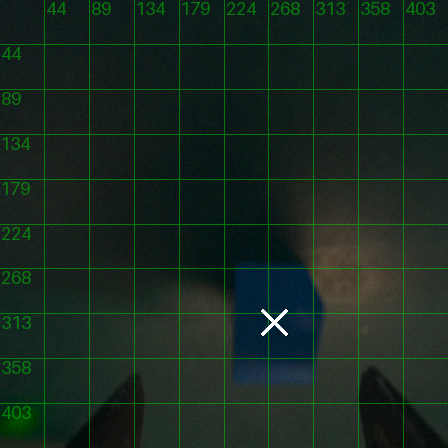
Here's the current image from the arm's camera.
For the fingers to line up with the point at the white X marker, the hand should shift 0.9 centimetres right.
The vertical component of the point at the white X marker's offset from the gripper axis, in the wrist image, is 1.5 centimetres up.
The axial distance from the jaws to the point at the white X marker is 0.9 centimetres.
